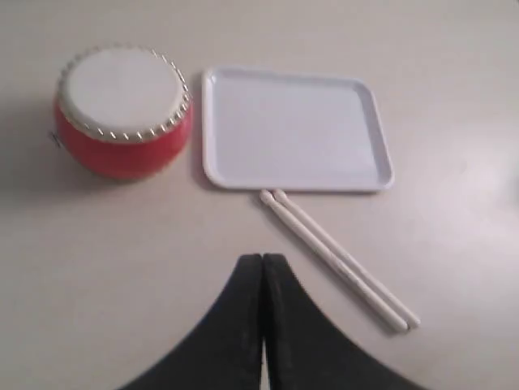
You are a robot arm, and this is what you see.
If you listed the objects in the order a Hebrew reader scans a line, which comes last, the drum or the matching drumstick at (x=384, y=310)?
the drum
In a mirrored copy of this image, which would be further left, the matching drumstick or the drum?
the matching drumstick
